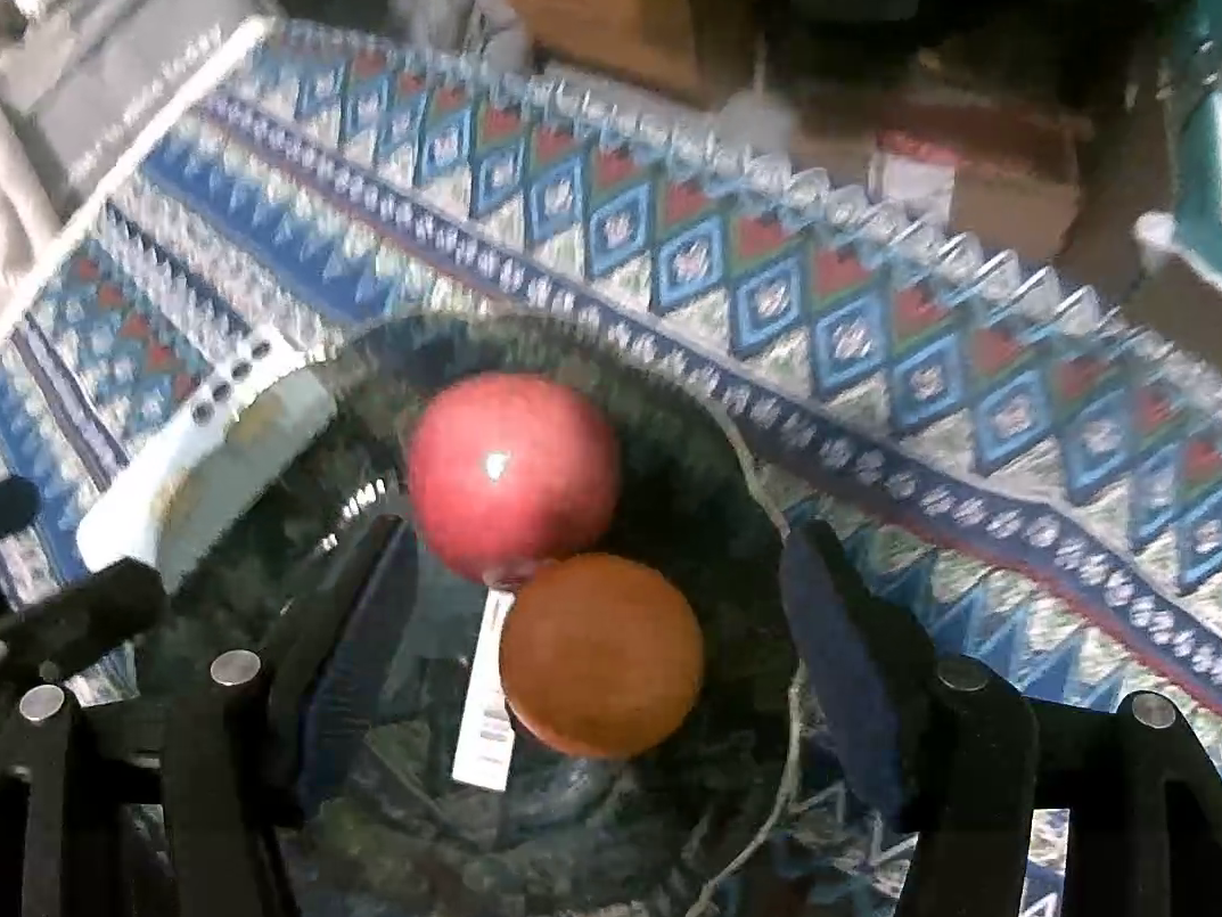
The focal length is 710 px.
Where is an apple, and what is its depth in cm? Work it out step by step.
Pixel: (514, 477)
Endpoints: (503, 372), (523, 573)
Apparent size = sqrt((523 - 503)^2 + (573 - 372)^2) = 202 px
Real size ≈ 6.3 cm
Distance from the camera = focal length * real size / apparent size = 710 * 6.3 / 202 = 22.1 cm
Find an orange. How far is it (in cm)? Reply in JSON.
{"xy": [601, 654], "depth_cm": 18.6}
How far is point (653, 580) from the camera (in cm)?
20.3
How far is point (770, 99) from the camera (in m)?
0.79
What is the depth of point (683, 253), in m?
0.29
